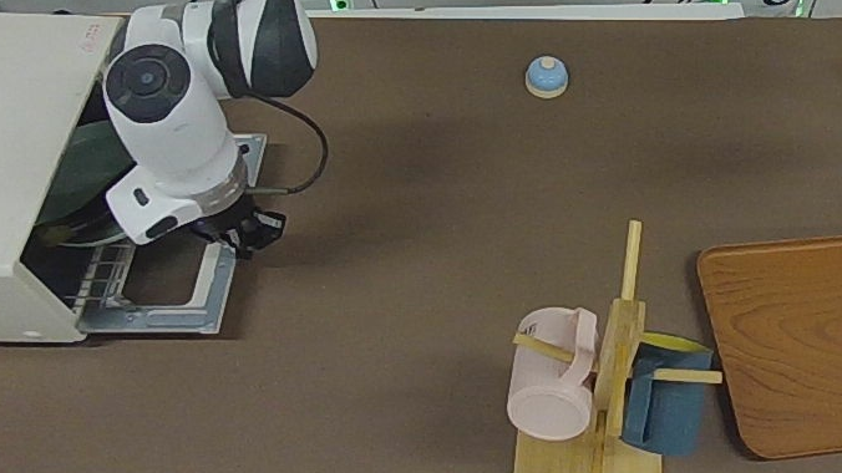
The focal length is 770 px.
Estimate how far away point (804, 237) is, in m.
1.003
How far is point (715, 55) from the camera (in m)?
1.207
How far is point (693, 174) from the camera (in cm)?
107.3
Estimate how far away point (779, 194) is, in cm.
105.0
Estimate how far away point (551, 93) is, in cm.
114.4
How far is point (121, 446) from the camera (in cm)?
84.5
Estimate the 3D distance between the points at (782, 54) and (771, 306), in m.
0.446
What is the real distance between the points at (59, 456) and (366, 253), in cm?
39.7
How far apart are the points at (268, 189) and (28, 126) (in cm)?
29.0
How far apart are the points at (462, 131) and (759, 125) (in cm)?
43.5
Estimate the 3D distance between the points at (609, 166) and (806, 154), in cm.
28.1
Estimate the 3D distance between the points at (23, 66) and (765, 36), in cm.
102.8
